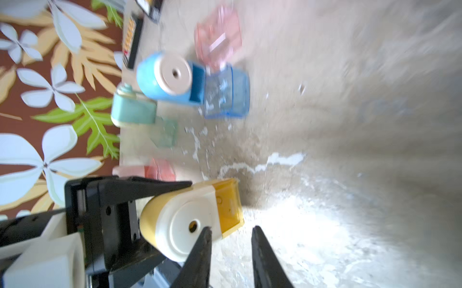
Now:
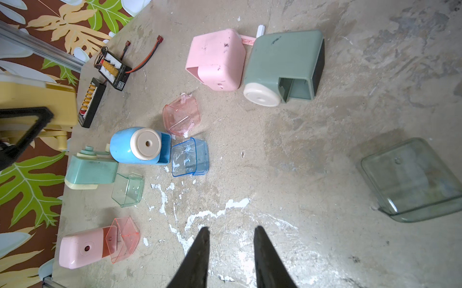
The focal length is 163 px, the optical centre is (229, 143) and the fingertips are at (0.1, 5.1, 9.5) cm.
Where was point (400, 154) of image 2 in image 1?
out of view
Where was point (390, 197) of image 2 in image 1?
out of view
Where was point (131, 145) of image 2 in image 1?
[155, 74]
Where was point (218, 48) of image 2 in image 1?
out of view
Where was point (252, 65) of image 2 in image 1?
out of view
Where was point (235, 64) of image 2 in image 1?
out of view
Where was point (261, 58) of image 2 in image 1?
out of view
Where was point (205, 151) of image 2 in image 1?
[245, 87]
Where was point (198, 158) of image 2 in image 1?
[235, 97]
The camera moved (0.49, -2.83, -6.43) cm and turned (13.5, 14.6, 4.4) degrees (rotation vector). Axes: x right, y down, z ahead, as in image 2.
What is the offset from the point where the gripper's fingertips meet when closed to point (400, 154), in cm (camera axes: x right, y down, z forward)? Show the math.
Match in image 1: out of view, so can't triangulate
Depth ≈ 13.9 cm
Right of the camera = (x - centre x) * depth / focal length = (400 - 229) * 13.9 / 163 = 14.6 cm
Down from the camera = (y - centre y) * depth / focal length = (154 - 143) * 13.9 / 163 = 0.9 cm
Offset = (right, down, depth) - fingertips = (14.6, 0.9, 13.9) - (0.1, 5.1, 9.5) = (14.5, -4.2, 4.4) cm
Between the fingers? no
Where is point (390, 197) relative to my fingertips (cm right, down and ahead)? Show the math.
Match in image 1: out of view, so can't triangulate
Depth ≈ 13.7 cm
Right of the camera ≈ 13.6 cm
Down from the camera ≈ 4.2 cm
Offset = (right, down, depth) - fingertips = (13.6, 4.2, 13.7) - (0.1, 5.1, 9.5) = (13.5, -0.9, 4.2) cm
Between the fingers? no
